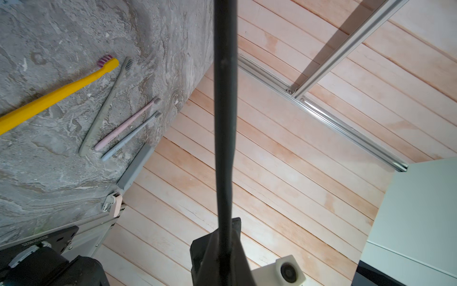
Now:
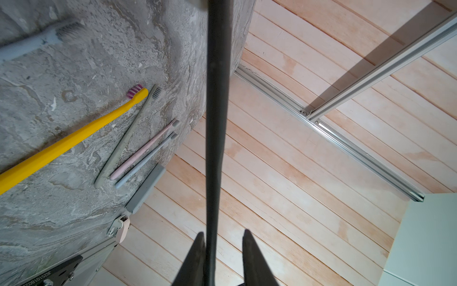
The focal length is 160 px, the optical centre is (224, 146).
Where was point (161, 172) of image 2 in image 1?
[148, 151]
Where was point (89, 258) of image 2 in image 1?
[86, 232]
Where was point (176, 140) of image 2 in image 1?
[162, 120]
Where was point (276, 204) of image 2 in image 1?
[264, 180]
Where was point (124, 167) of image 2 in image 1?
[107, 140]
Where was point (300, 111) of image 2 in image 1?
[286, 89]
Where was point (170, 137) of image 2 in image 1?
[154, 116]
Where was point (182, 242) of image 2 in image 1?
[176, 220]
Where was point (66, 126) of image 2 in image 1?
[40, 88]
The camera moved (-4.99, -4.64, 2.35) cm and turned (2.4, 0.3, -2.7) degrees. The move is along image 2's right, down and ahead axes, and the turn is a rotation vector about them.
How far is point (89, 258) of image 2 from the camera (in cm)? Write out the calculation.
Match in image 1: (86, 232)
Lens distortion: small, but non-square pixels can throw off triangulation
Depth ≈ 40.0 cm
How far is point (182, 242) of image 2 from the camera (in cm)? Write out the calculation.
Match in image 1: (176, 220)
Lens distortion: small, but non-square pixels can throw off triangulation
Depth ≈ 57.9 cm
